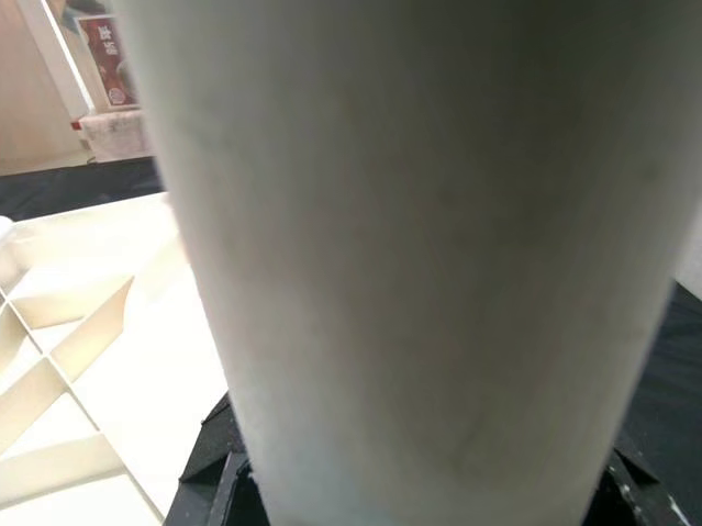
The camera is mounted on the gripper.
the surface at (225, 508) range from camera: 0.061 m
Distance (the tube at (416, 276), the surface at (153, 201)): 0.456 m
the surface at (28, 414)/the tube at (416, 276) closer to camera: the tube at (416, 276)
